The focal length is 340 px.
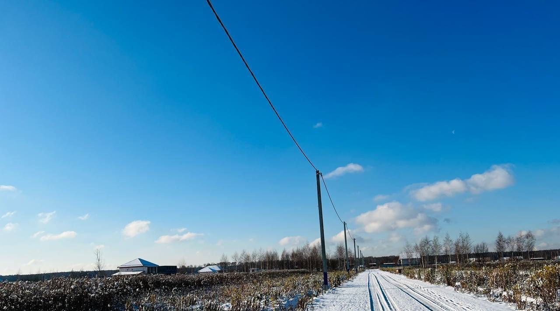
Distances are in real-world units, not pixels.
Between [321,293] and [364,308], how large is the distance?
6.13 meters

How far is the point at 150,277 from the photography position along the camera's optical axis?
2467 cm

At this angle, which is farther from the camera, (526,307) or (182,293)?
(182,293)

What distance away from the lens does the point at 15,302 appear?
12328 mm

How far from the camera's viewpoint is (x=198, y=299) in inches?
615

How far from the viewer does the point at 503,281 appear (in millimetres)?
13805

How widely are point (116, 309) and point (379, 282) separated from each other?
2004 centimetres

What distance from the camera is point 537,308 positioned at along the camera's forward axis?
32.1ft

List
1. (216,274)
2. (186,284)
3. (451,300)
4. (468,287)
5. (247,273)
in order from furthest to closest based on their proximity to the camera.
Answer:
(247,273)
(216,274)
(186,284)
(468,287)
(451,300)

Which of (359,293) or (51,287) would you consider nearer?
(51,287)

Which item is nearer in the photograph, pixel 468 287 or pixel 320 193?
pixel 468 287

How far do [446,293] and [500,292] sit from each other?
2830 mm

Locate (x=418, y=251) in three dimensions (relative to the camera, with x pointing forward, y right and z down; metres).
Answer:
(79.69, 32.41, 22.45)

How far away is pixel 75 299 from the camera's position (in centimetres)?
1403

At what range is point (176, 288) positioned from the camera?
24.6 meters

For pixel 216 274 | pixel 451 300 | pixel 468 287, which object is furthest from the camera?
pixel 216 274

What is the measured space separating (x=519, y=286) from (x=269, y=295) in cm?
925

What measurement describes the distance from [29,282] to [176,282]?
1140cm

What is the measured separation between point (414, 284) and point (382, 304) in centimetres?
1152

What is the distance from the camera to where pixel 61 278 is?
16.3 meters

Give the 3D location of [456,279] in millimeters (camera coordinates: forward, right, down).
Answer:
(18656, 9681, 6794)

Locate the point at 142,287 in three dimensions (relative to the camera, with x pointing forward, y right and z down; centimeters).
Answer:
(2122, -860, 822)

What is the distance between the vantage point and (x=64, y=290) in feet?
46.3
